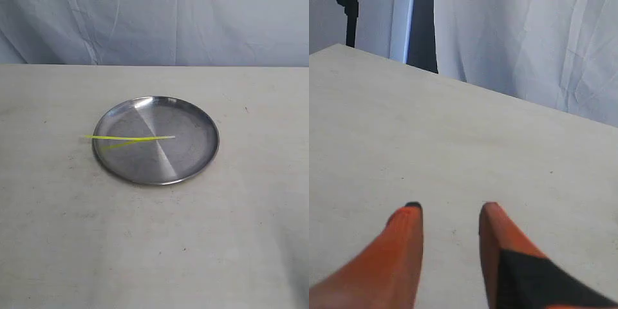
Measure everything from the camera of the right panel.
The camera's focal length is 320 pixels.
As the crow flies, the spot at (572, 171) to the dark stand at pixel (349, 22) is 569 mm.
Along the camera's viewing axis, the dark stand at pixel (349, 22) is 693 mm out.
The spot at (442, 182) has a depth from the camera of 391 mm.
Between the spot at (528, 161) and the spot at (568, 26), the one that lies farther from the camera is the spot at (568, 26).
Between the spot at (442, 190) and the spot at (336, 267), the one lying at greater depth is the spot at (442, 190).
